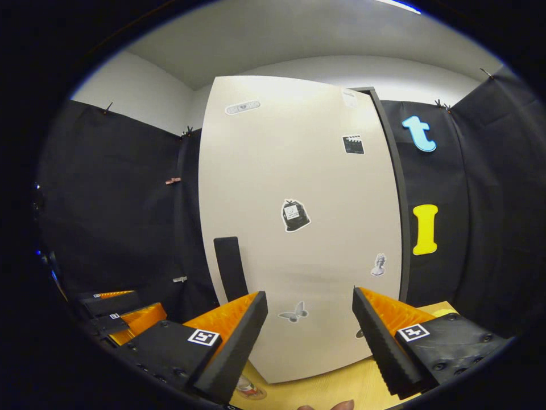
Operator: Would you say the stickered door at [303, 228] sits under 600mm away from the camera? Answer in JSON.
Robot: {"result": true}
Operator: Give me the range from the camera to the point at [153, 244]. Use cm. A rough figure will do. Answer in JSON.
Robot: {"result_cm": 93}
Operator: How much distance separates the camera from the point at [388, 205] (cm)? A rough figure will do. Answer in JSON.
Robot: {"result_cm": 29}
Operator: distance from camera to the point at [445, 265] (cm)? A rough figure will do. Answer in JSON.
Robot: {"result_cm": 62}
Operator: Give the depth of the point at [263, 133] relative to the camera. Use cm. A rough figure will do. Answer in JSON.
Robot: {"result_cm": 28}
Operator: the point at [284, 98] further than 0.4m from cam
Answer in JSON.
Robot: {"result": false}
